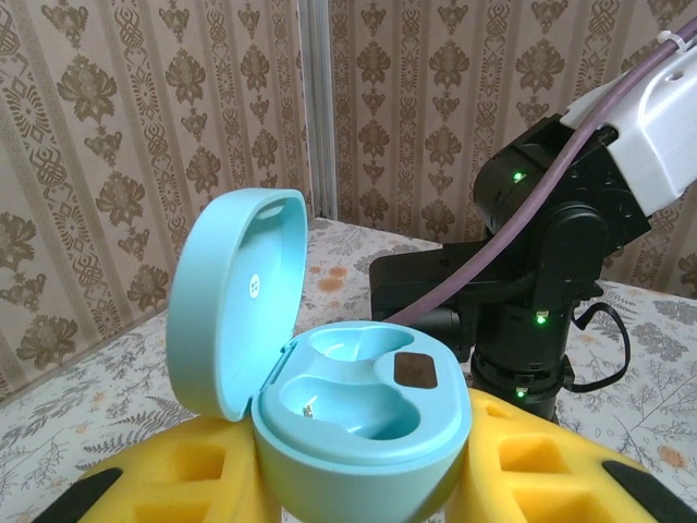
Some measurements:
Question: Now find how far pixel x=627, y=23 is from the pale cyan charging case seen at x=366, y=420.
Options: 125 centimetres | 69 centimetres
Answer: 69 centimetres

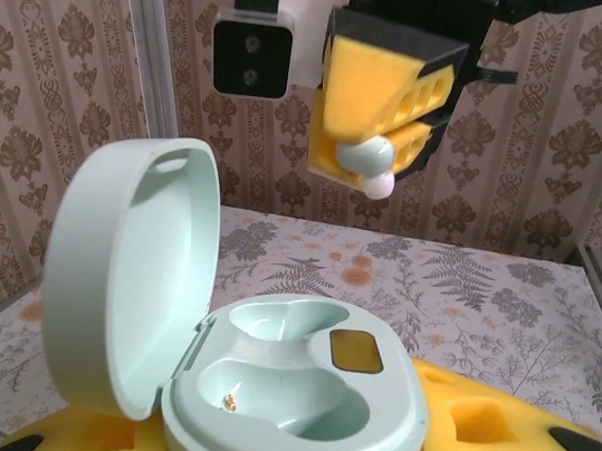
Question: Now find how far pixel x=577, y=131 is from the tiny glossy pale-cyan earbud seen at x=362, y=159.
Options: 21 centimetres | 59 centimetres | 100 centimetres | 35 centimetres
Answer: 59 centimetres

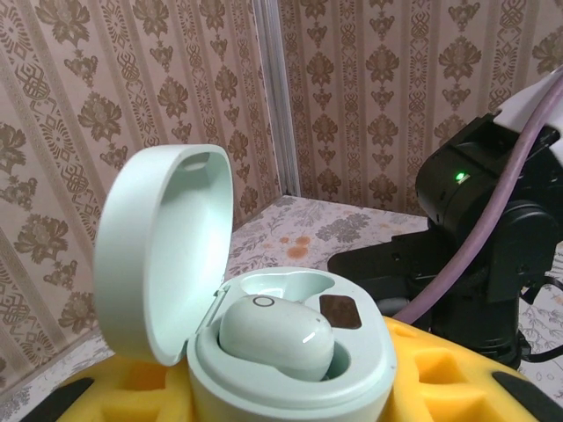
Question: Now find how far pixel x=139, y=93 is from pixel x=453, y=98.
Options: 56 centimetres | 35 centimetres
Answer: 56 centimetres

